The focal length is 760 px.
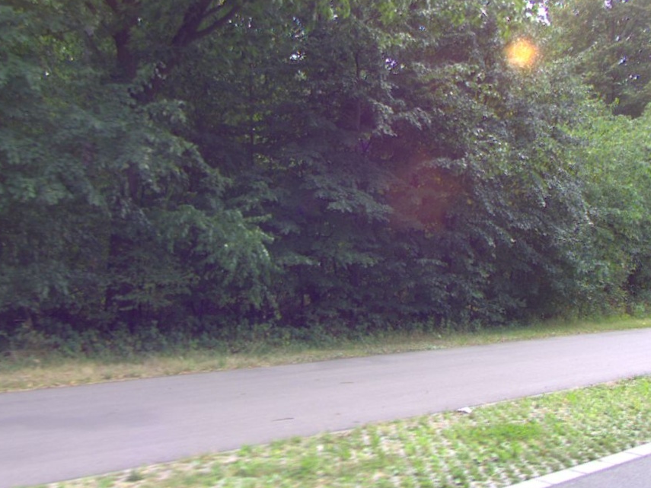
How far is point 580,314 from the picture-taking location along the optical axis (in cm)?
2107

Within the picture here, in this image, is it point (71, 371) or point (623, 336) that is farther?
point (623, 336)

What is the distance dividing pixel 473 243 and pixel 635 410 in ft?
30.9

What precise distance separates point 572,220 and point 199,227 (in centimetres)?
1206

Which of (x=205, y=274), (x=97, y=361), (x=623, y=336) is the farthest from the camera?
(x=623, y=336)

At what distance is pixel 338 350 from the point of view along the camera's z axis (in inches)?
502

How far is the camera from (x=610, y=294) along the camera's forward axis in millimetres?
24012

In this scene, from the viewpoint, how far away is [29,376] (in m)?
9.01

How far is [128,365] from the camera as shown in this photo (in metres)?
10.0

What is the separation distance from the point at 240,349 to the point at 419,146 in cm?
827

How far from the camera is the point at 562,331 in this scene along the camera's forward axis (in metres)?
17.6

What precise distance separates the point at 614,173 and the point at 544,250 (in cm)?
345

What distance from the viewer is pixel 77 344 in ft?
37.3

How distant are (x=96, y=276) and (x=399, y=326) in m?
6.67

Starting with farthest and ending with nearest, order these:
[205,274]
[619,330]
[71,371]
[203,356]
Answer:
[619,330]
[205,274]
[203,356]
[71,371]

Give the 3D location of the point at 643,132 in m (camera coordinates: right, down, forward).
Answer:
(8.43, -2.85, 21.82)

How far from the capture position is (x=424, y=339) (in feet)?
51.5

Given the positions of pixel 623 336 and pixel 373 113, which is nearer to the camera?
pixel 373 113

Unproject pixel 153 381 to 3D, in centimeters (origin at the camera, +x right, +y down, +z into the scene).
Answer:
(-215, 165, 921)

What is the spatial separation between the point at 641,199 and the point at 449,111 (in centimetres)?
860

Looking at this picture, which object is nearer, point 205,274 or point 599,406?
point 599,406

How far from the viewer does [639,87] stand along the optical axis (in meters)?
35.7

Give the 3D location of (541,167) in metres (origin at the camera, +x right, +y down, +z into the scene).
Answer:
(5.19, -1.78, 19.43)
